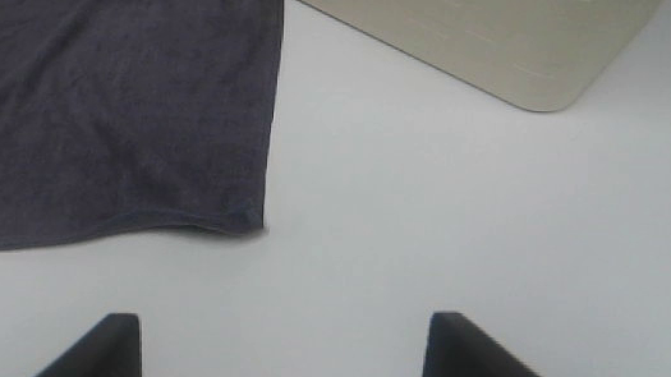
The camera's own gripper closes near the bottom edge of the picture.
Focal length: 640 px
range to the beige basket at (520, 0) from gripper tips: 40.5 cm
